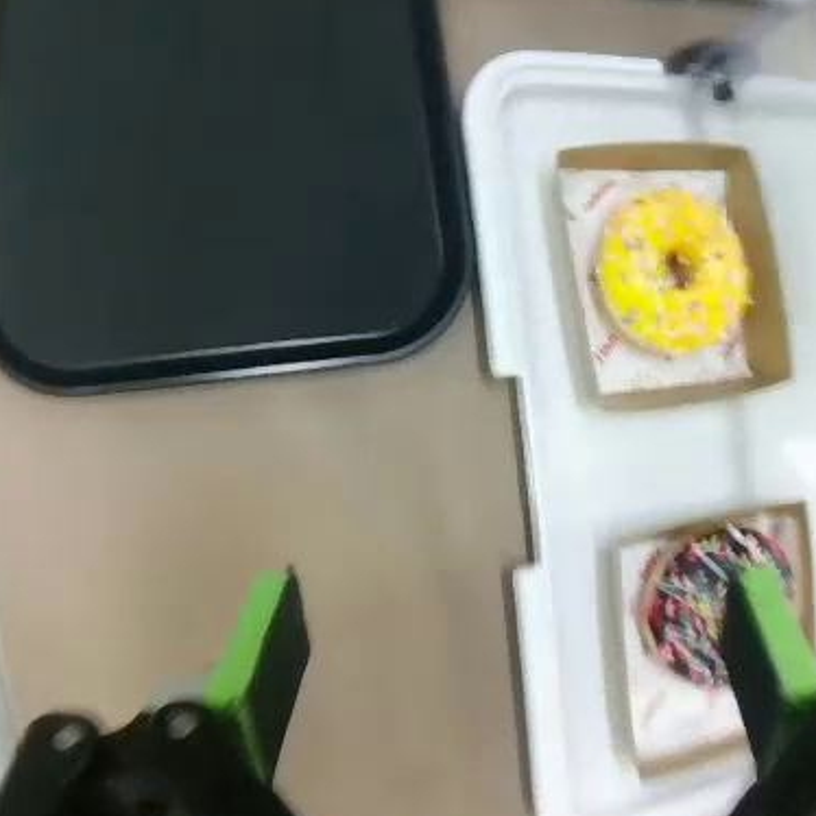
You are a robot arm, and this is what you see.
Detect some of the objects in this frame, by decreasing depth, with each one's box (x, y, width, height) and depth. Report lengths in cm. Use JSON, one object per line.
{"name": "cardboard box", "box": [556, 142, 236, 268], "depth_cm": 44.7}
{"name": "yellow sprinkled donut", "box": [596, 188, 155, 168], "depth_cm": 43.0}
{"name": "cardboard box", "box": [613, 502, 203, 273], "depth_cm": 40.8}
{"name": "chocolate sprinkled donut", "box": [637, 526, 157, 161], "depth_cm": 39.3}

